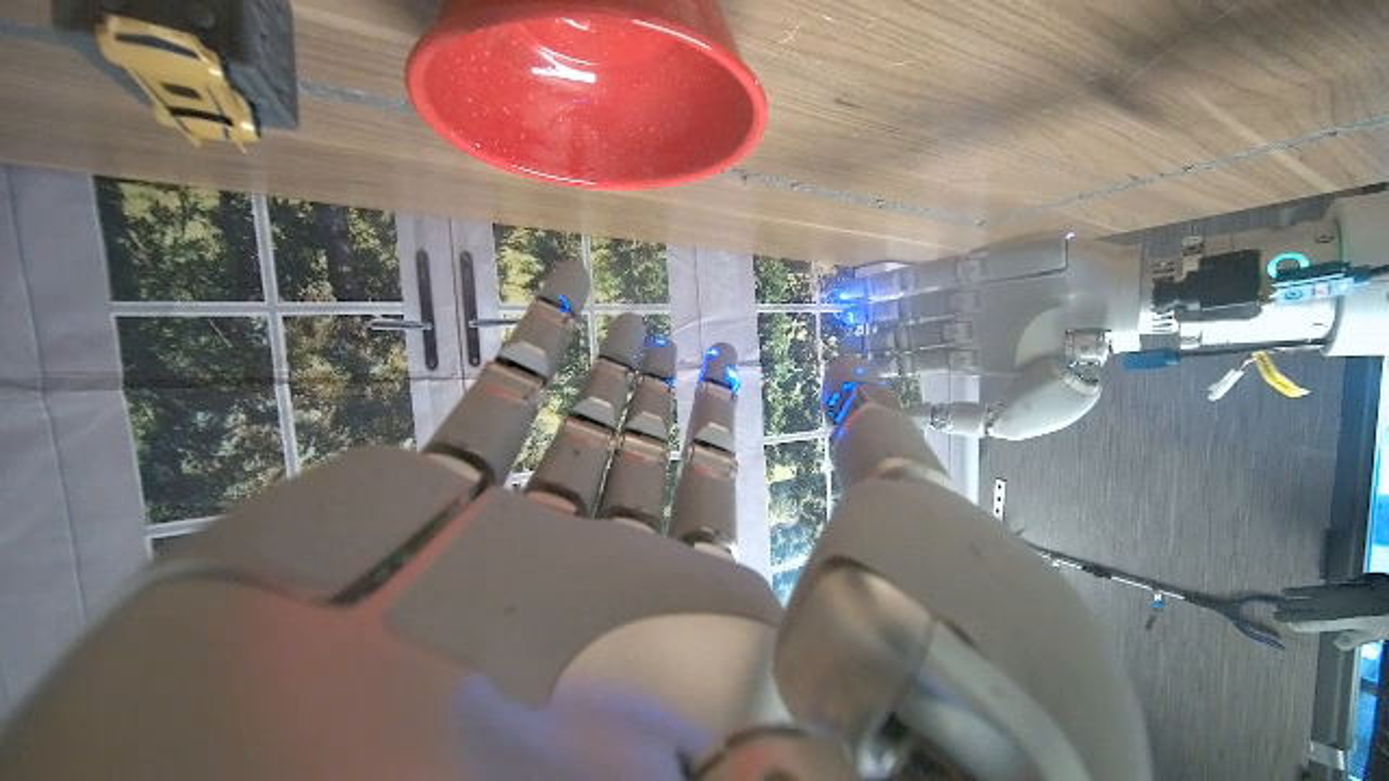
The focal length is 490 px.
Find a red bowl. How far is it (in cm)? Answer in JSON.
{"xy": [600, 96], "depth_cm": 28.1}
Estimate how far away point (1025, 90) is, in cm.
31.0
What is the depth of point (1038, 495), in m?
1.958
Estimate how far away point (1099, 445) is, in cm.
173.0
